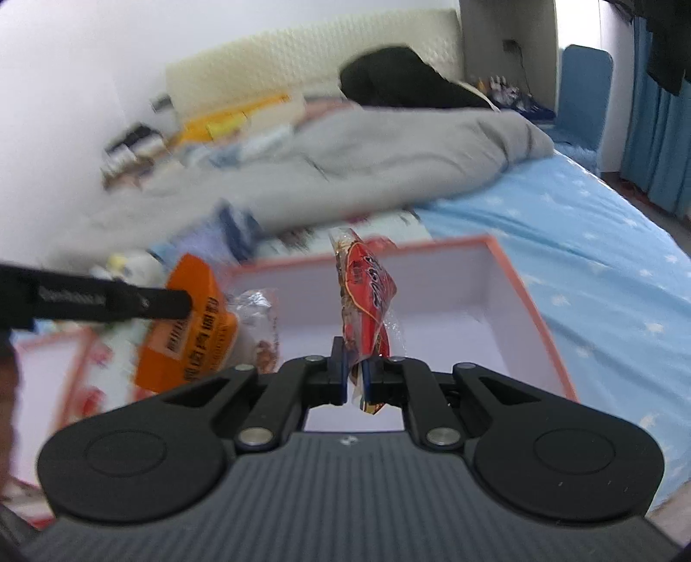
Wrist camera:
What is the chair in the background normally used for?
Sitting on
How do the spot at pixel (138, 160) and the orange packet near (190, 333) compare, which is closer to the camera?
The orange packet near (190, 333), by the look of it.
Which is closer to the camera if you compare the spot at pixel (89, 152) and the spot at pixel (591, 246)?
The spot at pixel (591, 246) is nearer the lens.
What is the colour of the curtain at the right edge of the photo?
Blue
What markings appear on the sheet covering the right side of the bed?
Small pale star-like shapes
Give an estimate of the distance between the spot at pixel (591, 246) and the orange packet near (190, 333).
Around 61.4 cm.
